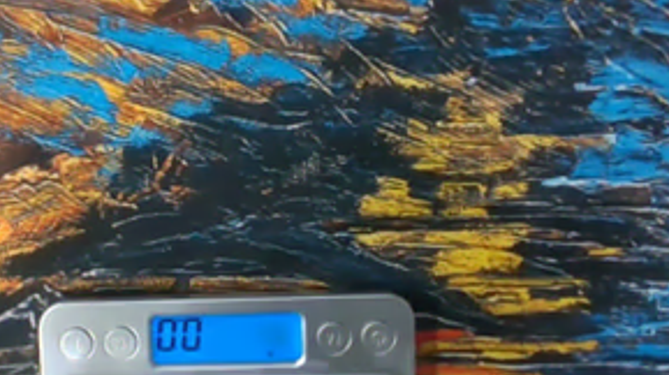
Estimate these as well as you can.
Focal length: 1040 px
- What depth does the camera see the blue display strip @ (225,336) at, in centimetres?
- That's 29.0 cm.
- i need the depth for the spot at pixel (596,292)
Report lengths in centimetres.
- I'd estimate 30.7 cm.
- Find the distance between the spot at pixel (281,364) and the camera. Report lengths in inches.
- Its depth is about 11.5 in.
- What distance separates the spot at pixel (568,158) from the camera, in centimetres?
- Roughly 30.2 cm from the viewpoint.
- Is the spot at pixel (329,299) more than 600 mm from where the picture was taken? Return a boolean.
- false
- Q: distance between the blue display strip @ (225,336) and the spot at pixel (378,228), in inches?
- About 2.1 in, straight-line.
